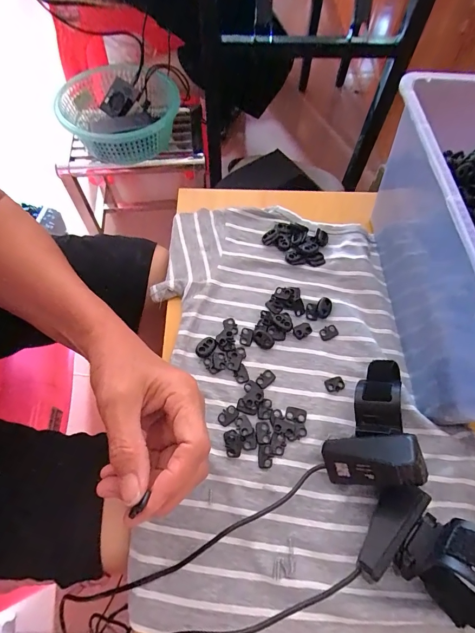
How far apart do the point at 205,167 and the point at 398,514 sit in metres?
0.733

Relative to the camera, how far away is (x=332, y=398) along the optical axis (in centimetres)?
31.1

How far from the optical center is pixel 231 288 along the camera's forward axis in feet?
1.179

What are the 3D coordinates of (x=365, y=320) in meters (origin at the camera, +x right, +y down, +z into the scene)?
(0.129, 0.004, 0.345)

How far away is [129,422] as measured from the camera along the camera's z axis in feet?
0.704

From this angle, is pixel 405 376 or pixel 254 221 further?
pixel 254 221

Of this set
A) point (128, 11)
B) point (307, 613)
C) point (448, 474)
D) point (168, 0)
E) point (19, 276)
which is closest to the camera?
point (307, 613)

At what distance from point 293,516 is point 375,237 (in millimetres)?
300

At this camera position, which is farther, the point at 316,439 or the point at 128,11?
the point at 128,11

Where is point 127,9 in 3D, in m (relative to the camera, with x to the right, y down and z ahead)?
(-0.239, -0.669, 0.735)

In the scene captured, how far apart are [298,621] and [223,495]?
9.3cm

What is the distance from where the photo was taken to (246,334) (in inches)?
13.21

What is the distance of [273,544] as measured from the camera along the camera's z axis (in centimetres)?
25.9

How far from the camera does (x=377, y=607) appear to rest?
9.40 inches

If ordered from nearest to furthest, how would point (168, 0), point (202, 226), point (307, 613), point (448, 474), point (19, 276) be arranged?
1. point (307, 613)
2. point (448, 474)
3. point (19, 276)
4. point (202, 226)
5. point (168, 0)

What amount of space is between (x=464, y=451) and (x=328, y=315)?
0.158 metres

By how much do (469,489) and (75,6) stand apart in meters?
1.109

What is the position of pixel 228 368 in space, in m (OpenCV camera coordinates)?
(-0.008, 0.048, 0.318)

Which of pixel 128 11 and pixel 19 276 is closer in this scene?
pixel 19 276

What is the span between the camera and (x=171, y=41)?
0.778 m

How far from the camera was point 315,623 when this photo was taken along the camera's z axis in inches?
9.42

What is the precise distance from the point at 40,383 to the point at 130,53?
53.60 inches

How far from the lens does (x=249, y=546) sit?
257 mm
